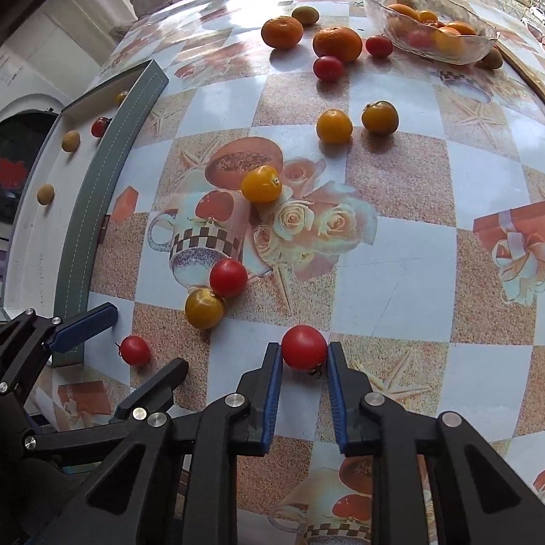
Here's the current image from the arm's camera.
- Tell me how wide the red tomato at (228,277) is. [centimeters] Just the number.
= 2.0
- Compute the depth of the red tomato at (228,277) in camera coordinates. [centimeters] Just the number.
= 12.4
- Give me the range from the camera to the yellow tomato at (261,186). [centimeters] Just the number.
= 12.6
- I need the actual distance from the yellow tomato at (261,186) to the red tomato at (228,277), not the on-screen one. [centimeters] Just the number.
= 5.0
